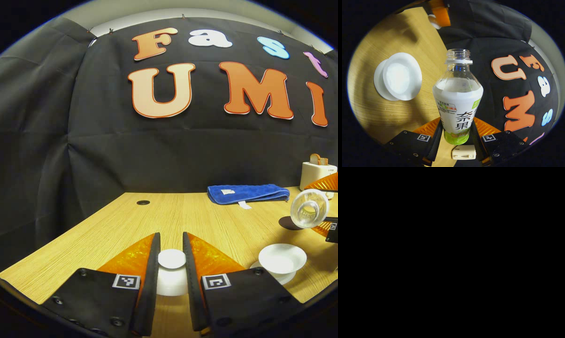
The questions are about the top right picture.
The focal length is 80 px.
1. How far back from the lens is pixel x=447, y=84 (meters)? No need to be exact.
0.07
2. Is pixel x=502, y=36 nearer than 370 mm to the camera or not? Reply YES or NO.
NO
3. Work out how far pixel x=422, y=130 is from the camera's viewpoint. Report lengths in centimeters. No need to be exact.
8
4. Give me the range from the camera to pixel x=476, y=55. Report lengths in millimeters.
592
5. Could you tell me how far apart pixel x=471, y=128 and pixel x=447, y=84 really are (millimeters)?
97
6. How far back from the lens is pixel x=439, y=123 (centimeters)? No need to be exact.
11
